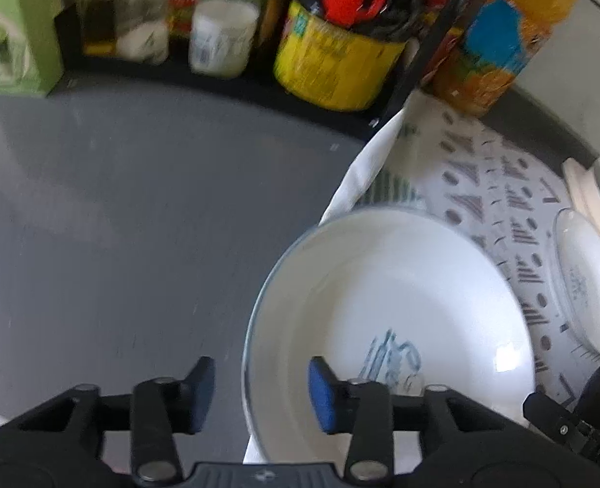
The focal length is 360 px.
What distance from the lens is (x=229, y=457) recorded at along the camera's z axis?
0.606 feet

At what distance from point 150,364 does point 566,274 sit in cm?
43.1

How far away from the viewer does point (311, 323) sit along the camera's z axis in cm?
21.9

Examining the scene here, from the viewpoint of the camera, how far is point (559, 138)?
17.62 inches

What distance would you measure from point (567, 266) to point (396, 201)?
250 mm

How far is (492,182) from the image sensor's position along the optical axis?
14.18 inches

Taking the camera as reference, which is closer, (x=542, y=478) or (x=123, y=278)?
(x=542, y=478)

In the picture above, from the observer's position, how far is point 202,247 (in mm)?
239

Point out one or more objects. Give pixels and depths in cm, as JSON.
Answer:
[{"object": "grey counter", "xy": [97, 225], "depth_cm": 22.4}]

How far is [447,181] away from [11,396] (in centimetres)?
39.9

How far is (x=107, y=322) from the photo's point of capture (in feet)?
0.654

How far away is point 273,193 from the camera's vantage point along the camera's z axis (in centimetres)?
27.3

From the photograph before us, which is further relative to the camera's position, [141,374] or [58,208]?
[58,208]

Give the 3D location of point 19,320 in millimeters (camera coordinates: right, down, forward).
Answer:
(-182, 46, 180)

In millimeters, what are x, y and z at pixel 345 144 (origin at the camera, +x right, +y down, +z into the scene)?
(42, -90, 318)

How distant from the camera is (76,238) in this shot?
21.6 cm

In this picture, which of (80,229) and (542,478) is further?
(80,229)

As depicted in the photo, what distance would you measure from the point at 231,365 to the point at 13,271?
16.7 centimetres
